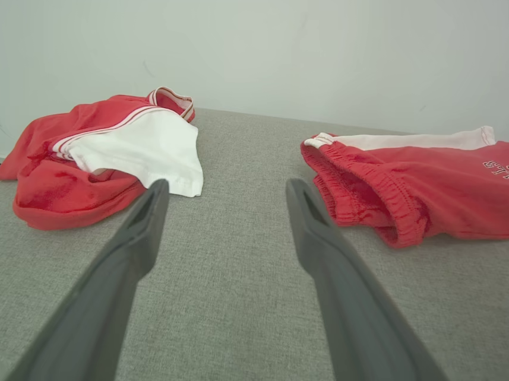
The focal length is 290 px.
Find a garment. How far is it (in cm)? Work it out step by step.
Position in the image: (95, 151)
Edge pixels: (18, 182), (197, 134)
Size in pixels = sqrt((197 - 18)**2 + (182 - 134)**2) = 185 px
Physical size ~ 16.4 cm
Distance from the camera = focal length * physical size / size in pixels = 290 * 16.4 / 185 = 25.7 cm
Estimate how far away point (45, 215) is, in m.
0.215
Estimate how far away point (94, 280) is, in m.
0.068
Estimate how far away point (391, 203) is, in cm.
21.3
